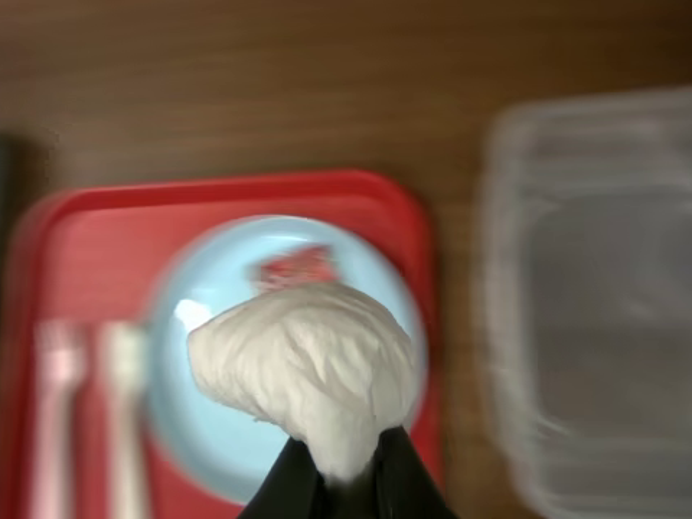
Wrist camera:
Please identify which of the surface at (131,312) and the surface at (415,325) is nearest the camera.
the surface at (415,325)
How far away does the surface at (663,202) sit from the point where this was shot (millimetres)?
295 mm
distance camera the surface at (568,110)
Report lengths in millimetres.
320 mm
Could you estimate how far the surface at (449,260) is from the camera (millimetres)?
315 mm
